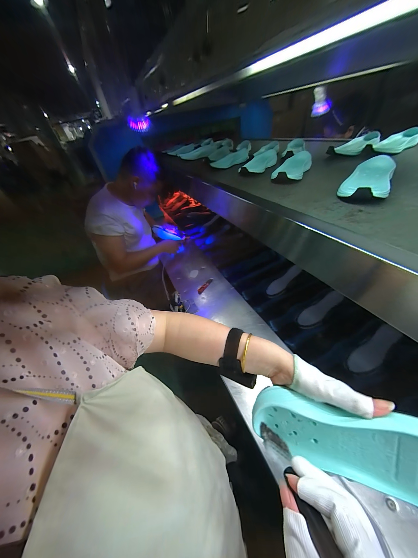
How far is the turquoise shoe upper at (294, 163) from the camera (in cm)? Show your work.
Edge pixels: (272, 179), (302, 150)
Actual span: about 13.8 cm
Span in the image = sqrt((302 - 272)^2 + (179 - 150)^2) = 42 px
Focal length: about 180 px
Depth = focal length * actual span / span in the image = 180 * 13.8 / 42 = 59.1 cm
